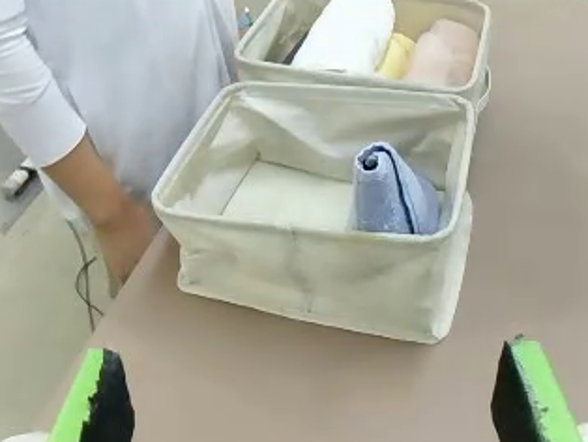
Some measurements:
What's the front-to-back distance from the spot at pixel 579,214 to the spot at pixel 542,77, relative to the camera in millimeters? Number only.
193
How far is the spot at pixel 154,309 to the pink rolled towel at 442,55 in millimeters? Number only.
451
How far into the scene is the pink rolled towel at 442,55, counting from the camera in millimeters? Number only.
797
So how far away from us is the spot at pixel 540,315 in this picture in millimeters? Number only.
639
